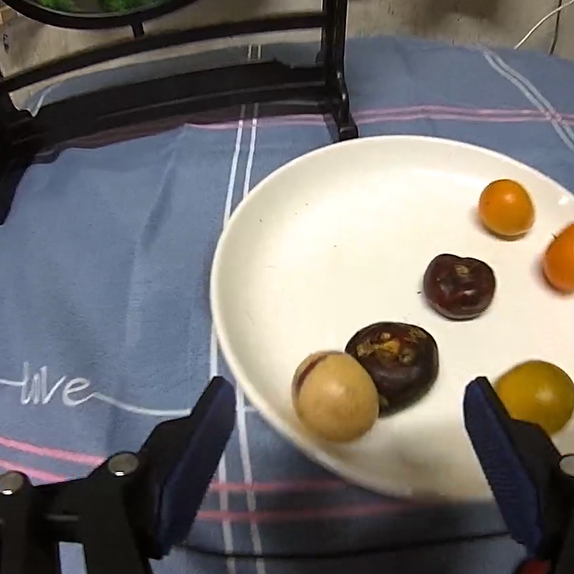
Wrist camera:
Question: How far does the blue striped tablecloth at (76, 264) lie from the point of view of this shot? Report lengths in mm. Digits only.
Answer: 250

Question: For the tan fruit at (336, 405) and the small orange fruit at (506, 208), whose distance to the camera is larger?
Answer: small orange fruit

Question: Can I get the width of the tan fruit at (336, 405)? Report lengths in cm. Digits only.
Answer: 3.3

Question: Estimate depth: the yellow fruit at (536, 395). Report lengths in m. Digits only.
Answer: 0.166

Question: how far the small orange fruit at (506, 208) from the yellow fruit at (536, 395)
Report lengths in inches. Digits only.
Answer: 5.2

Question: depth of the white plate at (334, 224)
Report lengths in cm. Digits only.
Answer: 27.3

